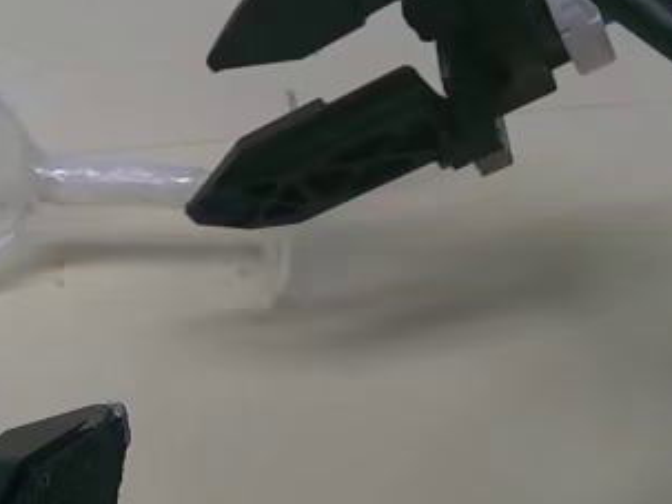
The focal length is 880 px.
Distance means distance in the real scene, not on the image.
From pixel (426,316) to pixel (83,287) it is 4.8 inches.
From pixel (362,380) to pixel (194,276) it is 3.0 inches.
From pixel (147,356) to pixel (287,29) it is 4.4 inches.
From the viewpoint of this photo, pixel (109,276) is 12.3 inches away.
